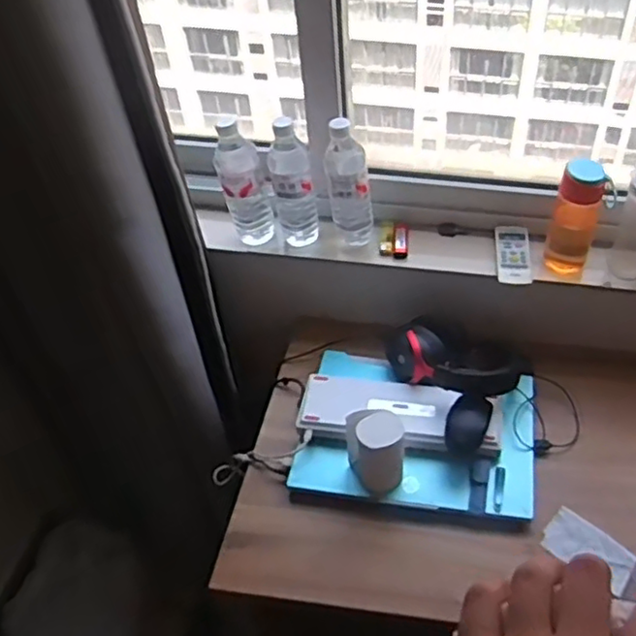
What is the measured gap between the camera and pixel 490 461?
965mm

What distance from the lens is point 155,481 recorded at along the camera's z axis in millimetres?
1329

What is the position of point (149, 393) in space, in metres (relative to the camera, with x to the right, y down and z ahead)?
(-0.270, 0.120, 1.149)

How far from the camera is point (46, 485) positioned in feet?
4.58

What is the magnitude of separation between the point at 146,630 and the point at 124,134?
3.715 ft

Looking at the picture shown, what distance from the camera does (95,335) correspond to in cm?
111.7

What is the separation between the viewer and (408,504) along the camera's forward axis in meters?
0.95

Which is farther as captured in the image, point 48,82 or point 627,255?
point 627,255

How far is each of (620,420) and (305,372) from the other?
53.3 centimetres

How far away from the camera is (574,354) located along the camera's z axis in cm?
106.0

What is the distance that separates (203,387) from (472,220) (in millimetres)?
558

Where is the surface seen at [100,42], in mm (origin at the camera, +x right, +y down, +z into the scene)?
(-234, -306, 735)

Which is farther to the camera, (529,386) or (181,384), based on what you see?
(181,384)

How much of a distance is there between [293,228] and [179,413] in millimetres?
387

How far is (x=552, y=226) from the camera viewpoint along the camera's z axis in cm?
100.7

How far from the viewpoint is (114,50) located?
0.75 m

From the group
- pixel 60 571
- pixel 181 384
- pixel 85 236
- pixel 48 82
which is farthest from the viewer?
pixel 60 571

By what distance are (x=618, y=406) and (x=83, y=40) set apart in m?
0.93

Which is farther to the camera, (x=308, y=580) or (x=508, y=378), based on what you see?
(x=508, y=378)

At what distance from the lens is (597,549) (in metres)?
0.89

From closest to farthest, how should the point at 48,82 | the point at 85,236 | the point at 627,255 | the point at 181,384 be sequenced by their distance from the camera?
1. the point at 48,82
2. the point at 85,236
3. the point at 627,255
4. the point at 181,384

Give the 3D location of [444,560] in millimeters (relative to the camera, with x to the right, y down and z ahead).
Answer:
(180, 333, 910)

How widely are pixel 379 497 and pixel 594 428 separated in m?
0.38
